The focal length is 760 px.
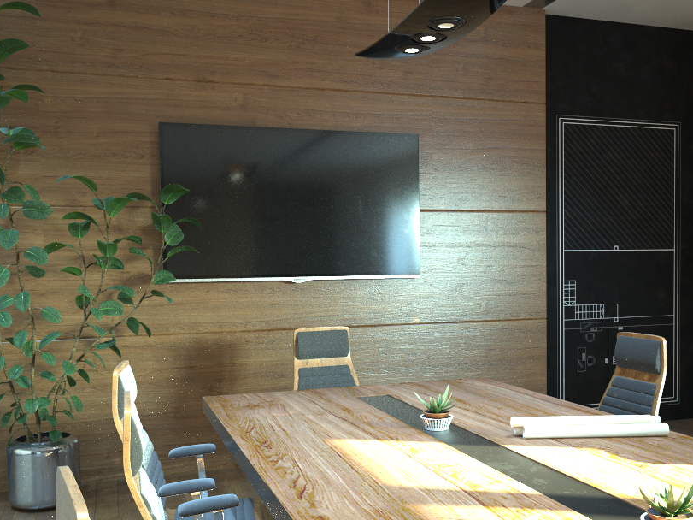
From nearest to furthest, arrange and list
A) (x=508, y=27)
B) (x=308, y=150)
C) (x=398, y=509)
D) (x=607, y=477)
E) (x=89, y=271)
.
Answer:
(x=398, y=509) < (x=607, y=477) < (x=89, y=271) < (x=308, y=150) < (x=508, y=27)

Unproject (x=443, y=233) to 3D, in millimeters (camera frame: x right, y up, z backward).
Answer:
(812, 216, -6303)

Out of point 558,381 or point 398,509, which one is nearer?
point 398,509

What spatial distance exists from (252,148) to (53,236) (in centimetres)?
155

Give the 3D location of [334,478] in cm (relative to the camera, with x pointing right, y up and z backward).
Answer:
(-4, -75, -256)

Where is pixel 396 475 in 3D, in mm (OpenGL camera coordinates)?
(174, -746, -2578)

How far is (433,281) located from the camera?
6.27 meters

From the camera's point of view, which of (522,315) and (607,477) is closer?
(607,477)

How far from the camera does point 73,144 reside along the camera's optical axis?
5.47 meters

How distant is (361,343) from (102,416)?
2029 millimetres

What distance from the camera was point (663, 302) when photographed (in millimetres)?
7078

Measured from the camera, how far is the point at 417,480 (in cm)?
252

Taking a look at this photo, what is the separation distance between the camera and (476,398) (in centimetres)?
404

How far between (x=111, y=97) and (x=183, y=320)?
1.67 metres

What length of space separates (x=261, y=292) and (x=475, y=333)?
186cm

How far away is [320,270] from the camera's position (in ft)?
19.4

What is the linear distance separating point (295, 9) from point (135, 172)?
5.76ft

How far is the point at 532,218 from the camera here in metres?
6.56

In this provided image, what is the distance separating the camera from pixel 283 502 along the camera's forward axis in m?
2.31

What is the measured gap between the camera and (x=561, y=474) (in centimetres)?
256

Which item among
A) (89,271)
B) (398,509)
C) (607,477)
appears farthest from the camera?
(89,271)

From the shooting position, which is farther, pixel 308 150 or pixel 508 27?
pixel 508 27

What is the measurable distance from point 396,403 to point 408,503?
1711 mm
